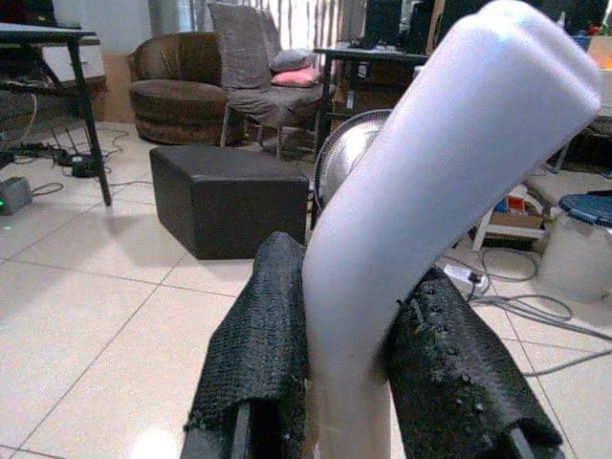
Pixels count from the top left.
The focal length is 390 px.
The white dustpan handle at pixel x=421, y=201 is how far from the camera, in metres? Number only. -> 0.063
Camera-to-spot at pixel x=251, y=292 range, in metres? Number only. -> 0.069
So how far away from us is the spot at pixel x=253, y=311 in this picture, in metres? Number only. -> 0.063
